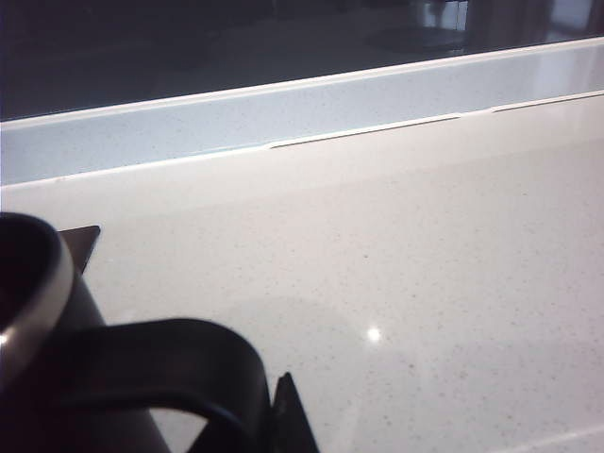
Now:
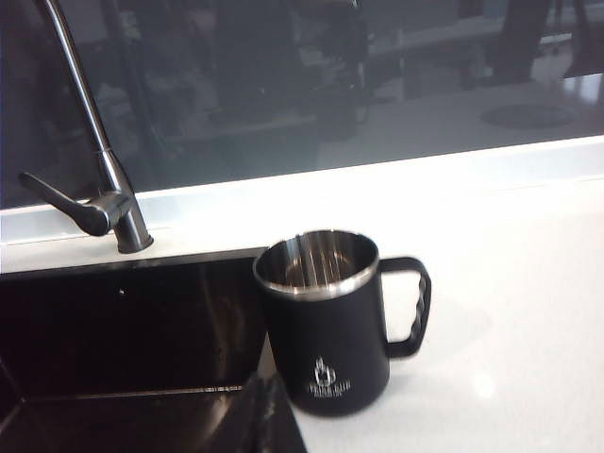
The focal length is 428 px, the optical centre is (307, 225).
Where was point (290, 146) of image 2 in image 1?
[76, 65]
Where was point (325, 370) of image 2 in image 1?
out of view
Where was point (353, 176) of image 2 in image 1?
[189, 114]
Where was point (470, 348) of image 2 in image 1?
out of view
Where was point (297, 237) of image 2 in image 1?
out of view
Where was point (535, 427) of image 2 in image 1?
out of view
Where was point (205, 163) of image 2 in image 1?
out of view
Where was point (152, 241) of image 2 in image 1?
out of view
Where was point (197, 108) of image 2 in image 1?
out of view
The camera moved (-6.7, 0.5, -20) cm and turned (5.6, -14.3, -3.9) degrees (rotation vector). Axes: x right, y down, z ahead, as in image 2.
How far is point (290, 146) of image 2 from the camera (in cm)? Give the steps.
In image 1: (76, 65)
Lens distortion: small
With the camera's turn undone = (76, 65) rotated by (-5.6, 14.3, 3.9) degrees = (213, 113)
Shift in x = 213 − 290 = -77 px
Pixels from centre = 213 − 307 = -94 px
Depth = (focal length × move right − pixels from centre × move ahead) ÷ shift = (428 × (-6.7) − (-94) × (-20)) ÷ (-77) = (-2867.6 − 1880) ÷ (-77) = -4747.6 ÷ (-77) = 61.7 cm
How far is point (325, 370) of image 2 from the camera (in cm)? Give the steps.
In image 1: out of view, so can't triangulate
Depth by eye ≈ 27.0 cm
